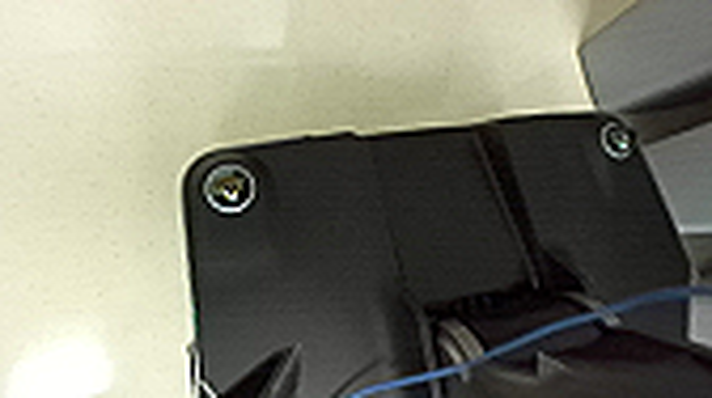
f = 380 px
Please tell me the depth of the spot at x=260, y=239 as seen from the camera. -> 424 mm
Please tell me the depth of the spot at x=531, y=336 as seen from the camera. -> 295 mm
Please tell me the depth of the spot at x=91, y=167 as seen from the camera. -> 667 mm
